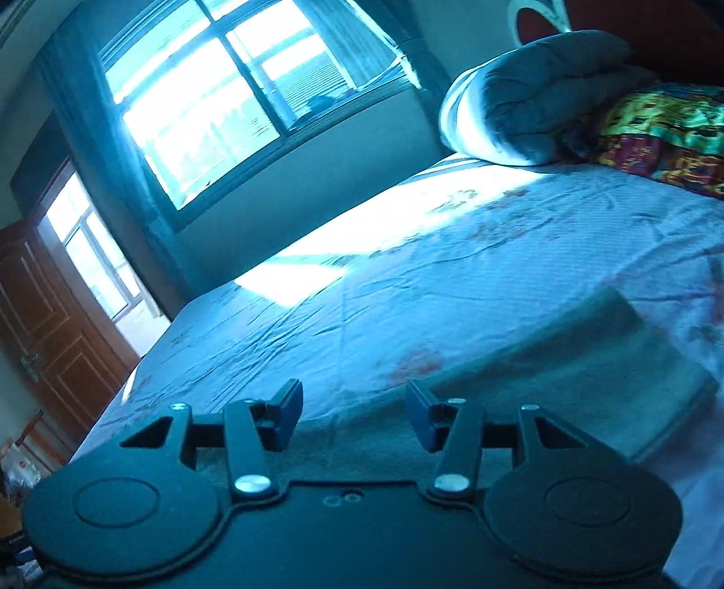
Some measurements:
Could you figure out which of the point at (346, 50) and the point at (387, 227) is farther away? Tell me briefly.
Answer:
The point at (346, 50), I'd say.
How far away does the point at (440, 350) sit from the point where this was shot? (in centimetres) Tell me briefly.
Answer:
Depth: 32.8 cm.
How far is the point at (524, 222) from me, looking through this camera? (in centimetres) Tell me briefly.
Answer:
I'd estimate 46.2 cm.
What distance separates the point at (120, 104) from the point at (221, 163)? (in centimetres) Tell me briefly.
Answer:
They're about 87.3 cm apart.
I want to know how far the point at (120, 104) is from the camera. (in centimetres) Tell me briefly.
Answer:
Maybe 146.1 cm.
how far the point at (346, 50) from the point at (524, 222)
(in centimetres) Tell me briefly.
Answer:
The distance is about 190.0 cm.
